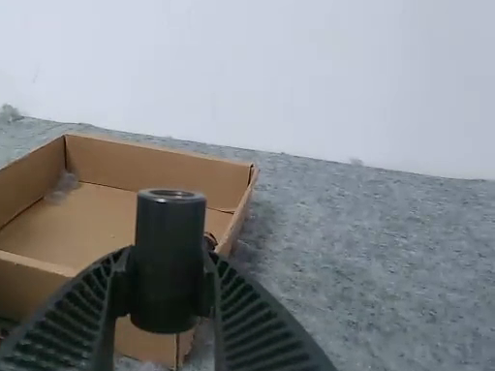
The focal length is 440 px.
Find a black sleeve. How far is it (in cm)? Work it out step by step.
Pixel: (168, 228)
Opposite edges: (166, 332), (170, 189)
Apparent span = √((170 − 166)² + (332 − 189)²) = 143 px
Real span ≈ 3.6 cm
Distance from the camera = focal length × real span / apparent span = 440 × 3.6 / 143 = 11.1 cm
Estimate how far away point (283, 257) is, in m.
0.271
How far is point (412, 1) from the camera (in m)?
0.356
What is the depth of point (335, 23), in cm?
38.1
